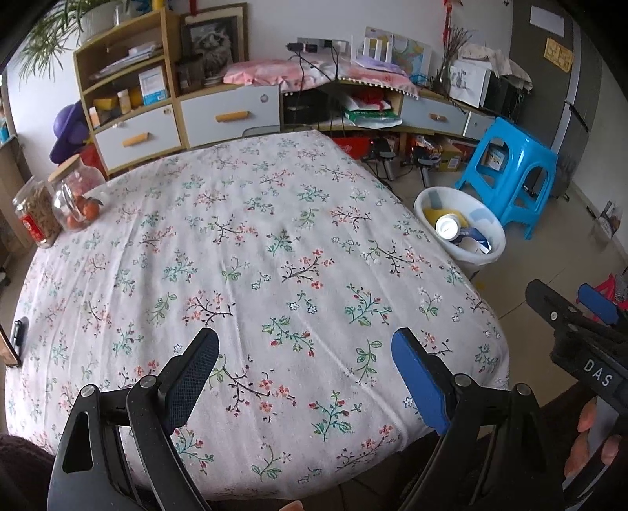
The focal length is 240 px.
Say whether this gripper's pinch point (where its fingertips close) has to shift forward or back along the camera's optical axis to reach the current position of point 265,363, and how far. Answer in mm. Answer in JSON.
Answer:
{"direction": "forward", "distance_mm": 65}

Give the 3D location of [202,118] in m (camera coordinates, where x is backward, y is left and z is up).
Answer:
(-0.708, 0.386, 0.536)

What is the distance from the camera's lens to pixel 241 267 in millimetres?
262

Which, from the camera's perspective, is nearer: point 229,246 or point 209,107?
point 229,246

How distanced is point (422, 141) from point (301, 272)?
115.7cm

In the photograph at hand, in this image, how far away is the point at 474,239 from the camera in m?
0.350

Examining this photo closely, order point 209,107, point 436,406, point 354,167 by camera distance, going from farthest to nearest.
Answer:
point 209,107 → point 354,167 → point 436,406

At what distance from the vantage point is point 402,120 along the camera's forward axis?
0.922 metres

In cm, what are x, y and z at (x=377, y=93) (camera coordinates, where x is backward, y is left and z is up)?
(-89.0, -33.1, 80.1)

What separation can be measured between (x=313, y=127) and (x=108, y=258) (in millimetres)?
868

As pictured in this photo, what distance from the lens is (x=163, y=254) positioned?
0.897 feet

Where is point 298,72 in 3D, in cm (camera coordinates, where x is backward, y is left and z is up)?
(-70.2, 3.1, 73.0)

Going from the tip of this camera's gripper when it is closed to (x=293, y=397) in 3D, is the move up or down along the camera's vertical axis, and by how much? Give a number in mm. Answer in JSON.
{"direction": "down", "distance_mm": 74}

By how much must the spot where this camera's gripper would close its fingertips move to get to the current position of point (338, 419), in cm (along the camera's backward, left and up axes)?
(-3.2, -2.5, -8.9)

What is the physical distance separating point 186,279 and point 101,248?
19.3 centimetres

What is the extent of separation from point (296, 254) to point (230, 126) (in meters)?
0.761

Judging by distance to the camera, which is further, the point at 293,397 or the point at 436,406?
the point at 293,397

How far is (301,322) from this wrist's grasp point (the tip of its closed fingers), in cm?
9.2

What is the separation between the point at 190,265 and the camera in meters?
0.263

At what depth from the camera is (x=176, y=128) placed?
0.706 metres

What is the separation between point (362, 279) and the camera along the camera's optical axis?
0.253m

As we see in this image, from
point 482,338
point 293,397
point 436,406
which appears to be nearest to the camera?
point 436,406

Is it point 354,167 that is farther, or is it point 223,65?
point 223,65

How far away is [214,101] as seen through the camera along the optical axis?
2.202 ft

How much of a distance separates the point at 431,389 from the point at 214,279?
0.235 meters

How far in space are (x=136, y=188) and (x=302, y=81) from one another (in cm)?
70.5

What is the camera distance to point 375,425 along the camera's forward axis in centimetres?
15.7
